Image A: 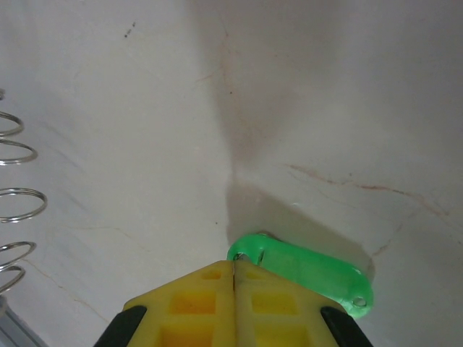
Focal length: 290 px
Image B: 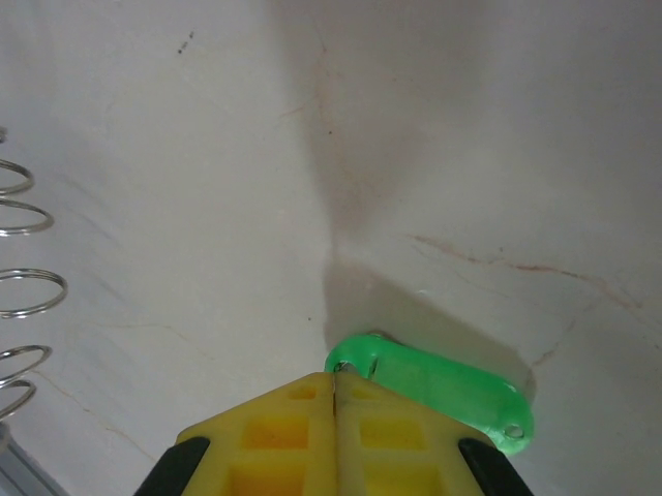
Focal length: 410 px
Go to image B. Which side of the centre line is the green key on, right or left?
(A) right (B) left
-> (A) right
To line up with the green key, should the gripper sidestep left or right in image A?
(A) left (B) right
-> (B) right
